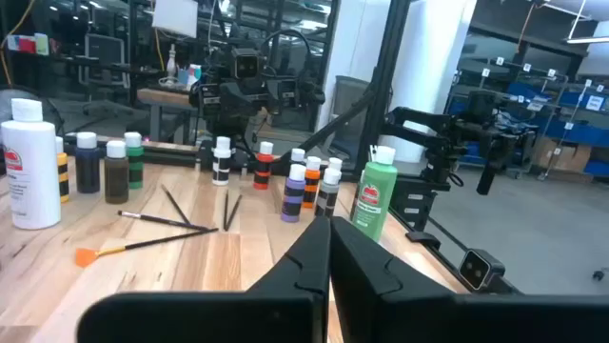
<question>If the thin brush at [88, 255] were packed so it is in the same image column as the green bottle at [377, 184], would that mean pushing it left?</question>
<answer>no</answer>
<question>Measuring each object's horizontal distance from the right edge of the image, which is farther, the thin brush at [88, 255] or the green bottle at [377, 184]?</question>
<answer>the thin brush</answer>
